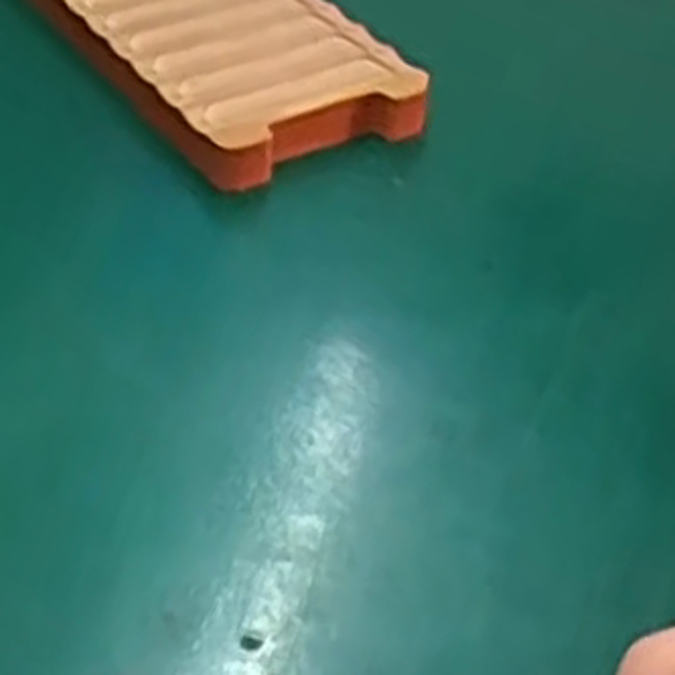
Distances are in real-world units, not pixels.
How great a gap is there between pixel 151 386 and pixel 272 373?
1.17 inches

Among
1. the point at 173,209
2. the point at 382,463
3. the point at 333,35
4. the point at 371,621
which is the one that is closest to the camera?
the point at 371,621

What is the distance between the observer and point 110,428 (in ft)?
1.031

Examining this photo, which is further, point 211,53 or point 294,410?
point 211,53

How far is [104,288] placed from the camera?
0.356 m

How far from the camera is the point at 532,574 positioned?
286mm

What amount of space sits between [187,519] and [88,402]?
4.8cm

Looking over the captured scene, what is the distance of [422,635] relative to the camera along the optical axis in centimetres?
27.1

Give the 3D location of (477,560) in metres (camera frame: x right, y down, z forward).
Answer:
(0.029, 0.047, 0.287)

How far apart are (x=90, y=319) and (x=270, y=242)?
0.193ft

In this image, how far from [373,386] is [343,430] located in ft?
0.058

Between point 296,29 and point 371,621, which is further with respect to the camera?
point 296,29

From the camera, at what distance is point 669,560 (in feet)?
0.961

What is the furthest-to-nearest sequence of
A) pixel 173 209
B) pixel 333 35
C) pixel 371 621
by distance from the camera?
pixel 333 35 > pixel 173 209 > pixel 371 621

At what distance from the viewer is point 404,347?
33.8cm

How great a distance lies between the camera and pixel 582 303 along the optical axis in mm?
356

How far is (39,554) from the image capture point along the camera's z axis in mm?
281

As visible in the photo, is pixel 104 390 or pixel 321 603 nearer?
pixel 321 603

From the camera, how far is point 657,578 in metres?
0.289

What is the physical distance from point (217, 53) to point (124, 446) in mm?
152

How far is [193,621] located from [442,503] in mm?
65

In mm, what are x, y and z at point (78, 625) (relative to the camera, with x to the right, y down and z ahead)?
(-52, 58, 264)

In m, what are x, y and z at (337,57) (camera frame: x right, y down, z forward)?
(0.000, -0.085, 0.416)
